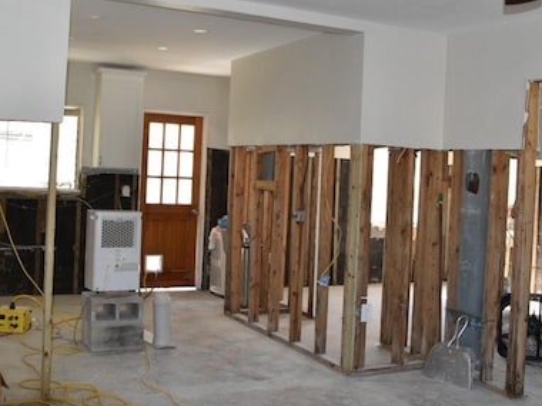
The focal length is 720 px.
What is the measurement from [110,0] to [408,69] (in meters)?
2.42

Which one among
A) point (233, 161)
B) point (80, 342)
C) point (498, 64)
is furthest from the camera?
point (233, 161)

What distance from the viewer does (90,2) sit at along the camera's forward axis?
5.76 m

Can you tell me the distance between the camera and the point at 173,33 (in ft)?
22.5

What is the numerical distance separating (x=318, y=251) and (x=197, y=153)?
3644mm

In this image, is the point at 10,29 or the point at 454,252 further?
the point at 454,252

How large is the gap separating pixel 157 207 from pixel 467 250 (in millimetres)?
4872

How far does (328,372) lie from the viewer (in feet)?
19.0

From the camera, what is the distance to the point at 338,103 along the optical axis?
6021 millimetres

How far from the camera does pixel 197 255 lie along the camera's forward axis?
964 cm

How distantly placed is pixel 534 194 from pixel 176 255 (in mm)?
5506

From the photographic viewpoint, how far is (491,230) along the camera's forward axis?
5517 mm

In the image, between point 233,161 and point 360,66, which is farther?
point 233,161

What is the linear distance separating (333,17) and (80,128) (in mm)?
4603

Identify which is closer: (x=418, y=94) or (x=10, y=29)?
(x=10, y=29)

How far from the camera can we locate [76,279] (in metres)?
8.92

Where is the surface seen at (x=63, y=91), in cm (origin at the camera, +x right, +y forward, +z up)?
(-135, 477, 73)

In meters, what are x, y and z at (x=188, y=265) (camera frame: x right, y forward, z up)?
(-1.08, 9.69, -0.83)

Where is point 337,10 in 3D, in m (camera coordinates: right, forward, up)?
(0.50, 5.38, 1.46)

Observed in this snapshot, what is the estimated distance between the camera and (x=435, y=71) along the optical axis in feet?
19.7

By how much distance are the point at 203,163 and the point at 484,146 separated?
4.77 meters

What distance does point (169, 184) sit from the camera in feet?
31.6

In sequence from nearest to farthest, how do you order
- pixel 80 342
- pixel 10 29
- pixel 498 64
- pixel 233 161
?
pixel 10 29 < pixel 498 64 < pixel 80 342 < pixel 233 161
